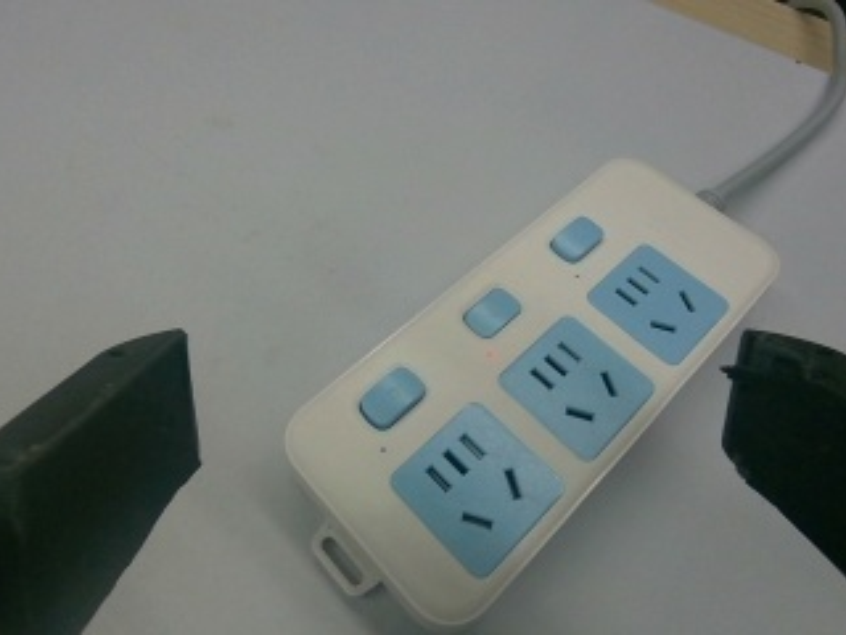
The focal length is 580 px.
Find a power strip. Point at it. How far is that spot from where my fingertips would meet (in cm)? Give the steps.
Where the fingertips would meet: pixel (454, 350), depth ≈ 11.2 cm
Power strip: pixel (453, 445), depth ≈ 15.5 cm
Ahead = object depth - fingertip depth = 15.5 - 11.2 = 4.3 cm
Right of the fingertips ≈ 0.3 cm
Down from the fingertips ≈ 2.8 cm
Total distance = √(ahead² + right² + down²) = √(4.3² + 0.3² + 2.8²) = 5.1 cm
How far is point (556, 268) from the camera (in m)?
0.187
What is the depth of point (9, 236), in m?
0.223
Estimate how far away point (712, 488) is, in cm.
18.1
